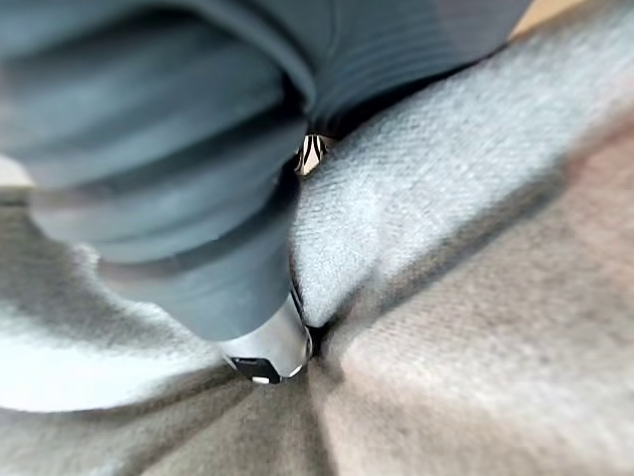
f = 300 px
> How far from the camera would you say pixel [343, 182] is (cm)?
7
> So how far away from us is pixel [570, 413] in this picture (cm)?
5
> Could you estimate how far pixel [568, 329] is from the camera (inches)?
2
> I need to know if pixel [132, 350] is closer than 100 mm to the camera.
yes
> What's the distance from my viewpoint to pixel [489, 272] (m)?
0.06
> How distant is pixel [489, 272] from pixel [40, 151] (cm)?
8
